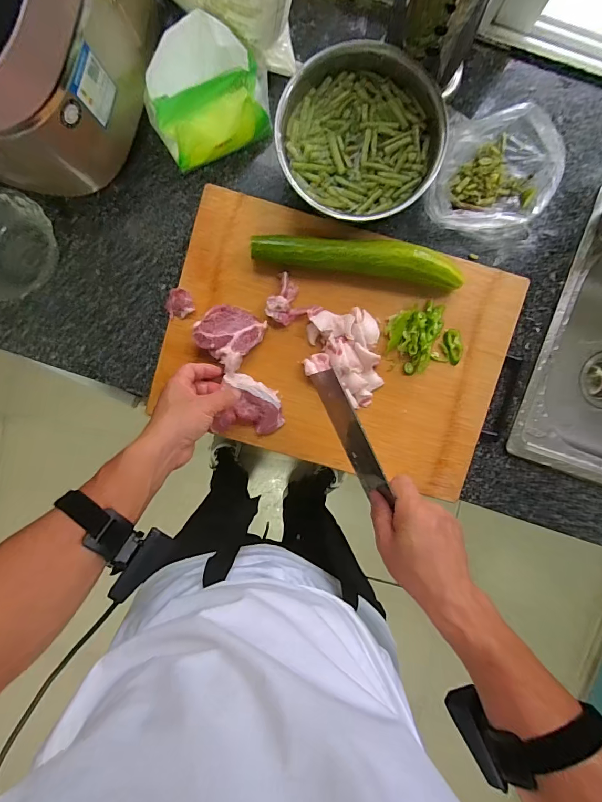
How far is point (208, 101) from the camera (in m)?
0.431
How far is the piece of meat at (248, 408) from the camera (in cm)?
51.0
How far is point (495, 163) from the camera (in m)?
0.459
